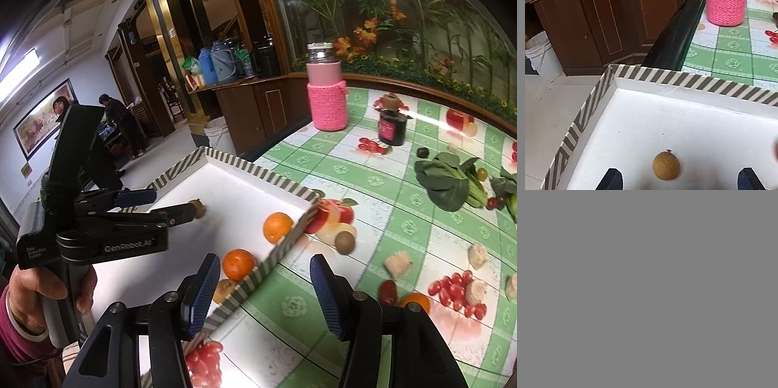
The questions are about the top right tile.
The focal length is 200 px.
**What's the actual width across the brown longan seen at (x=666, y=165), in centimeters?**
I'd say 2.3 centimeters.

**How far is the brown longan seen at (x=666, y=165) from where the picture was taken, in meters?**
I'd say 0.161 meters.

